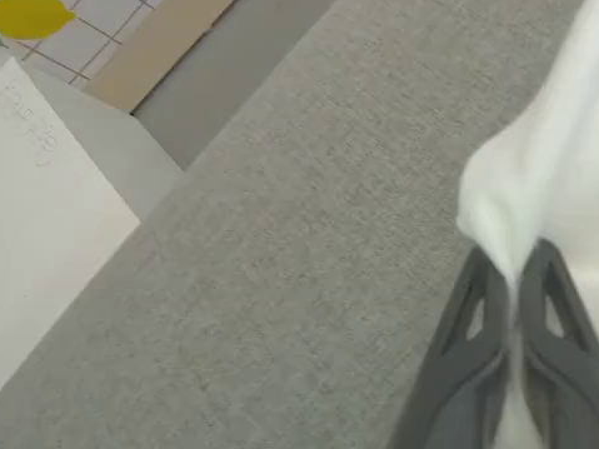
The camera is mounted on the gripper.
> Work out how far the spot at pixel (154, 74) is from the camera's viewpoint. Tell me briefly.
It's about 74.3 centimeters away.
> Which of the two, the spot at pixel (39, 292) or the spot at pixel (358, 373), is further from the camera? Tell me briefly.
The spot at pixel (39, 292), I'd say.
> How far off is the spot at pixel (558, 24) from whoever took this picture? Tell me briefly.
Close to 14.9 centimeters.
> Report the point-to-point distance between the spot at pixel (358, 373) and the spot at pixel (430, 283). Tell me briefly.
2.8 centimeters or so.
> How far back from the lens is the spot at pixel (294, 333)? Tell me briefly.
Its depth is about 16.7 centimeters.
